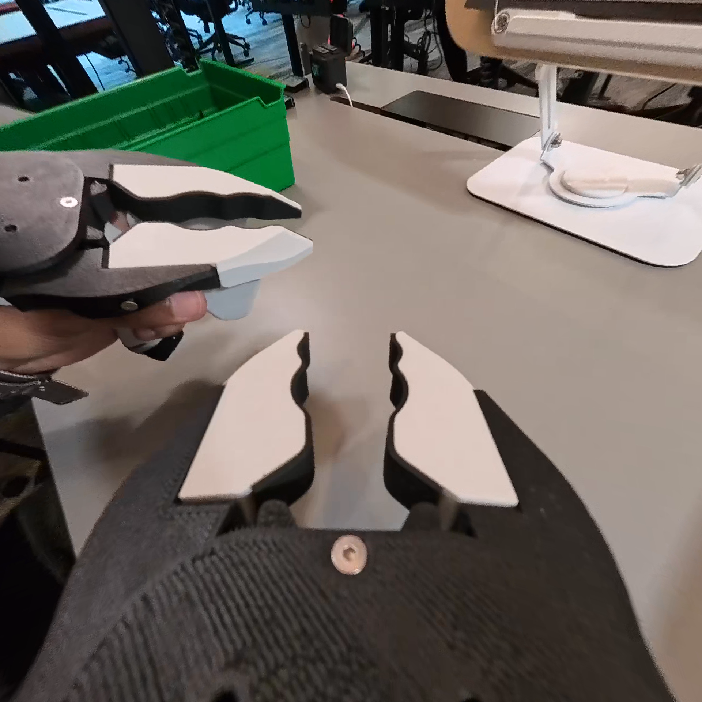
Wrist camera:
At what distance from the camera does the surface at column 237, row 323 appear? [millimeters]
274 millimeters
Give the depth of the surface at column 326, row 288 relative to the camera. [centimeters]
28.7 centimeters
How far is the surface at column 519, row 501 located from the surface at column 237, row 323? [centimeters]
26.1 centimeters
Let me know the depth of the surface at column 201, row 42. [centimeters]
357.2 centimeters
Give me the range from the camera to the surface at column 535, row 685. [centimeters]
3.8 centimeters
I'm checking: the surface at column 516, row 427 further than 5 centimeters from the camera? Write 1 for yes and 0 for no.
1
